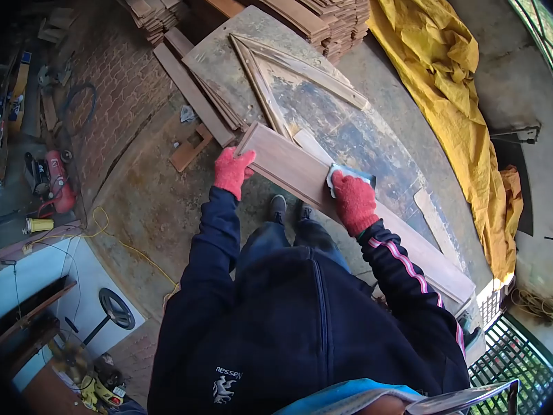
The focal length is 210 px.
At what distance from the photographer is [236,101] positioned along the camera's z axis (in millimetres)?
467

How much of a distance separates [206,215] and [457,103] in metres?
1.62

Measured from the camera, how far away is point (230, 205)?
413 millimetres

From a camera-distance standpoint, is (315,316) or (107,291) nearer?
(315,316)

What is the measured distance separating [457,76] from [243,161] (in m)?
1.49

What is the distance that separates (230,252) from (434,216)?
0.58 m

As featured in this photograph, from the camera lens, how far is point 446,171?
1.18m

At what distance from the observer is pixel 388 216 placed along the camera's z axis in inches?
19.52

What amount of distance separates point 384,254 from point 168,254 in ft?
4.56

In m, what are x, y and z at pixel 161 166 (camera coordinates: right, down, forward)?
(-0.751, -0.263, 1.226)

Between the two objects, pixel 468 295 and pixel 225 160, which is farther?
pixel 468 295

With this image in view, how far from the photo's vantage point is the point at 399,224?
503 millimetres

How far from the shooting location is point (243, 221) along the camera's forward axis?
50.16 inches

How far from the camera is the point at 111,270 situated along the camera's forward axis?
51.53 inches

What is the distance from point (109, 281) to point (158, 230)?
74.8cm

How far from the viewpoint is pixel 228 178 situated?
1.346 ft

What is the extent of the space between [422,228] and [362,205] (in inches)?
11.22

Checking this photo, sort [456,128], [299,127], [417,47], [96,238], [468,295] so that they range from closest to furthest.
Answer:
[299,127] → [468,295] → [417,47] → [456,128] → [96,238]

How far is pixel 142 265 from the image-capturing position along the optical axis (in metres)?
1.37

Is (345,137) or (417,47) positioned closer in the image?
(345,137)

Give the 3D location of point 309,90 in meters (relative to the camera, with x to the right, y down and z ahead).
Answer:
(0.077, -0.287, 0.460)

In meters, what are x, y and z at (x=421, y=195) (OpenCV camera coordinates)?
(0.409, -0.031, 0.501)

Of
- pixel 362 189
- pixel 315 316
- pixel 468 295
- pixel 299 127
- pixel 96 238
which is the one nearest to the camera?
pixel 315 316
